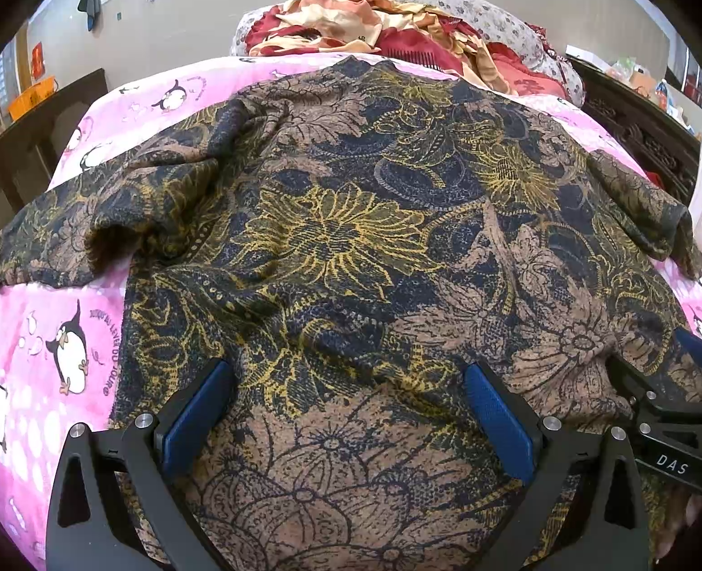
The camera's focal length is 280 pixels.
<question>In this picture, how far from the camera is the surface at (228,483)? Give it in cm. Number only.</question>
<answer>7.5</answer>
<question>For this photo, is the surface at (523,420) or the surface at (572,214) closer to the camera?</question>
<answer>surface at (523,420)</answer>
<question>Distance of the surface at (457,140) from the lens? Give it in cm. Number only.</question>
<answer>19.7</answer>
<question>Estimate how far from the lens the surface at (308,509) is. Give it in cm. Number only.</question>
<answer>7.1</answer>
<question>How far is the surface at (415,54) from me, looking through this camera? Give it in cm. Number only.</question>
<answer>52.0</answer>
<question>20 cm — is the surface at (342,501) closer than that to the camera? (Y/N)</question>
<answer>Y</answer>
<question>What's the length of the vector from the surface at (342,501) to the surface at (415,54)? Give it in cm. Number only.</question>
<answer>82.0</answer>
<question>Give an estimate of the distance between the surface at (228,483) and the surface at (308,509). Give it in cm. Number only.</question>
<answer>3.1</answer>
